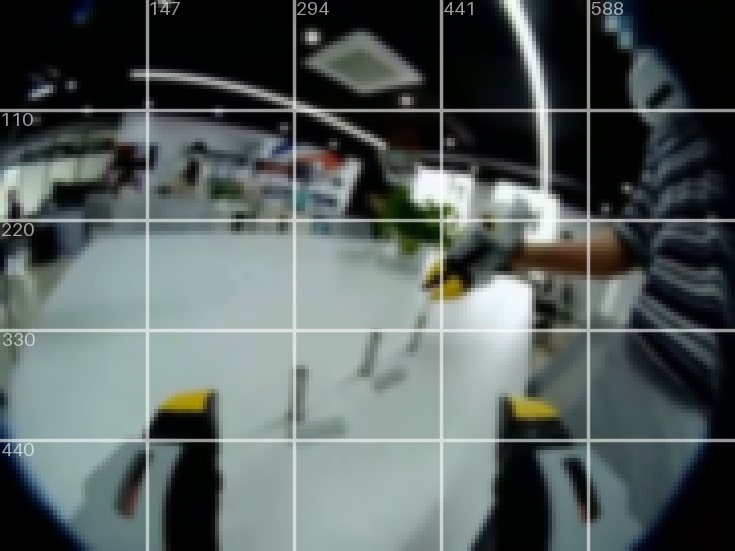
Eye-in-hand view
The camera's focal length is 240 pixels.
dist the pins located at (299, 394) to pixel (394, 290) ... 499 mm.
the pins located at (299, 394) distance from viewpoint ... 186 mm.
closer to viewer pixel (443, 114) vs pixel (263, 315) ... Pixel (263, 315).
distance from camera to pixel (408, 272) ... 937 mm.
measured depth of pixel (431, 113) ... 3135 mm.
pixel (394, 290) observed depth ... 660 mm.
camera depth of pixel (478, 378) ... 316 mm.
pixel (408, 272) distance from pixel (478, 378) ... 649 mm.
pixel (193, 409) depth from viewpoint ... 70 mm.
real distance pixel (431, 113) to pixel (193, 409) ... 4344 mm.
